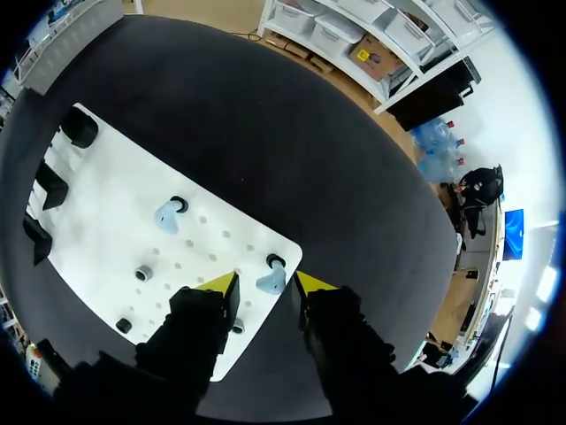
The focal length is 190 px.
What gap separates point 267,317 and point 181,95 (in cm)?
21.1

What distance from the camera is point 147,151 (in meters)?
0.120

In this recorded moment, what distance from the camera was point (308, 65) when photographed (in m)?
1.107

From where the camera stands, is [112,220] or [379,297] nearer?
[112,220]

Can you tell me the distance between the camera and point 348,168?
0.168 metres

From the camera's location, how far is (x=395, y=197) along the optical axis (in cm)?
18.3

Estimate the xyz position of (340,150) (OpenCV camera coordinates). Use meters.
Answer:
(0.066, -0.054, 0.168)

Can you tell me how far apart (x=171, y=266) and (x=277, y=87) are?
18.6 cm

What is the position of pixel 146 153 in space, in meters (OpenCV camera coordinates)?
(-0.099, -0.042, 0.119)

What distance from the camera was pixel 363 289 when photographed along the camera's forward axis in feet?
0.528

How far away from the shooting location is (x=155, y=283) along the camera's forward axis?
113 millimetres

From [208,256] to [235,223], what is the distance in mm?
31

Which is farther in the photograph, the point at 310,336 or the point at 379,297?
the point at 379,297

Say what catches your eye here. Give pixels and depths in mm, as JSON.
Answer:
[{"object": "small light blue earbud", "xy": [271, 282], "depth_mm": 102}]

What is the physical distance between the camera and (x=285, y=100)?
0.525 ft

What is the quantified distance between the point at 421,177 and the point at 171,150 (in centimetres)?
30.7

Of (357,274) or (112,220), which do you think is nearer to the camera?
(112,220)

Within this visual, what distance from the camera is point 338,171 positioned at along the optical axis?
6.48 inches
